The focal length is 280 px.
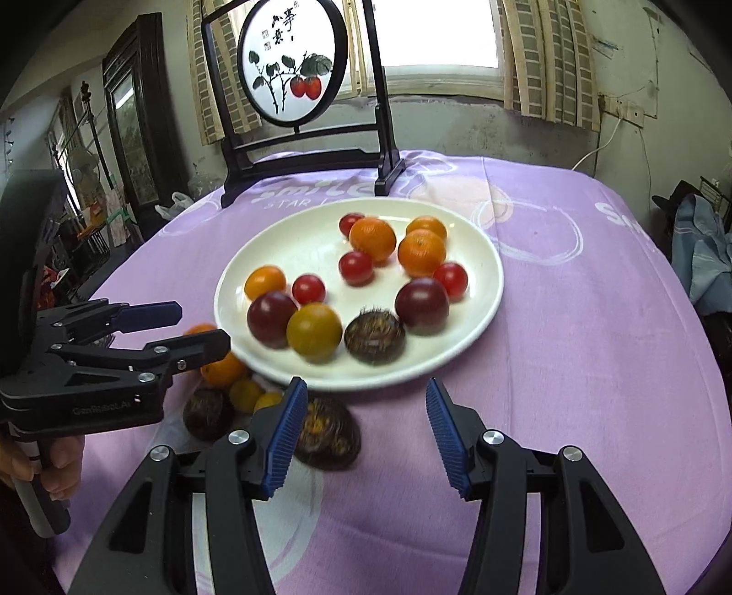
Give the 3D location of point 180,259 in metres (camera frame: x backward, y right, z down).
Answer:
(-0.363, -0.291, -0.081)

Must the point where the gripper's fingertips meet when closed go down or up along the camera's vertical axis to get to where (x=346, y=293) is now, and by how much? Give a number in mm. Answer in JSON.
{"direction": "up", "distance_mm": 53}

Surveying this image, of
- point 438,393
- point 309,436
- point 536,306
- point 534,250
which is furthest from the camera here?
point 534,250

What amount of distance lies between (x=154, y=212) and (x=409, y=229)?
1.74 meters

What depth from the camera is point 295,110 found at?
399 mm

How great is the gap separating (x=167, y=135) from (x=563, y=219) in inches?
69.74

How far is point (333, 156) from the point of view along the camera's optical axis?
45.7 cm

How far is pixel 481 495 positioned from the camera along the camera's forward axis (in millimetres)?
63

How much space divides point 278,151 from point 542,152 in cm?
112.0

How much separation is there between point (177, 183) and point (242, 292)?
156.1 centimetres

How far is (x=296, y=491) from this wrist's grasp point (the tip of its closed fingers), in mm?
84

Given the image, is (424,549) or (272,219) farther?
(272,219)

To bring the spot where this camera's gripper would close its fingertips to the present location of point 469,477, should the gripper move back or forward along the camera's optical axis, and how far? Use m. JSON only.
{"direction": "back", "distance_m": 0.065}

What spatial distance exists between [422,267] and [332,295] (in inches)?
3.26

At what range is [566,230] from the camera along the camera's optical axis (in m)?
0.28

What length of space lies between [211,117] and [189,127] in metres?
0.50

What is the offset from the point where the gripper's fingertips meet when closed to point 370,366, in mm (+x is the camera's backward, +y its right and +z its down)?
(-61, 1, 1)

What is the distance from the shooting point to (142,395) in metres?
0.08

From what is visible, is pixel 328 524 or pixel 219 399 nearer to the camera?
pixel 328 524

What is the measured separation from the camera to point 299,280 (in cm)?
22.9

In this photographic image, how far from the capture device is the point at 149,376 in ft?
0.27

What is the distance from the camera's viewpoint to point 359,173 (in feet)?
1.58

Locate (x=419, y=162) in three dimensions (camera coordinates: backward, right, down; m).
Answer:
(-0.487, 0.101, -0.289)

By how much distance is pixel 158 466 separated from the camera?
55mm

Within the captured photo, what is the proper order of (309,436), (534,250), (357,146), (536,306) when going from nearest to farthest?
1. (309,436)
2. (536,306)
3. (534,250)
4. (357,146)

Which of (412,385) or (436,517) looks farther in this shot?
(412,385)

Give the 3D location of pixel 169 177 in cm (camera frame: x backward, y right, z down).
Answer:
(-116.0, -111.2, -75.3)
